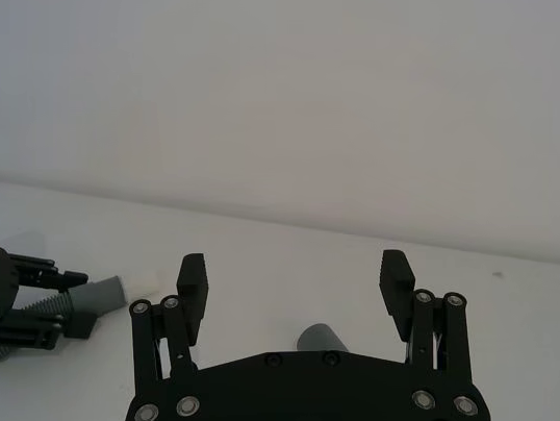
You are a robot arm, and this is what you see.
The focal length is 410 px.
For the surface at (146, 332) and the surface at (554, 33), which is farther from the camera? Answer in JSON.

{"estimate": "surface at (554, 33)"}

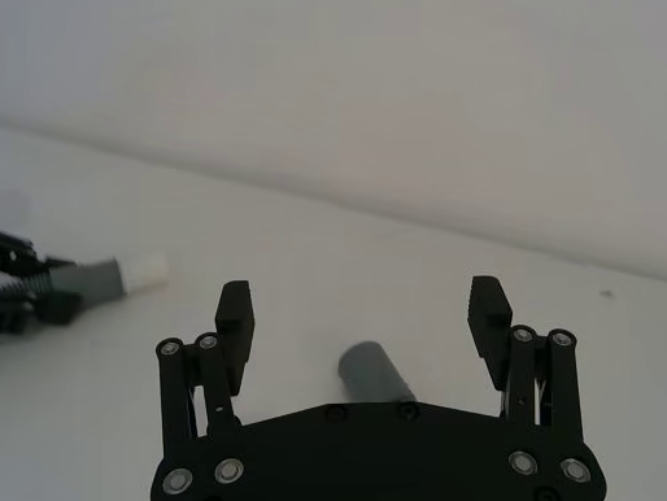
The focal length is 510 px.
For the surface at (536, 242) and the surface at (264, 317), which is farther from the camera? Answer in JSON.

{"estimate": "surface at (536, 242)"}

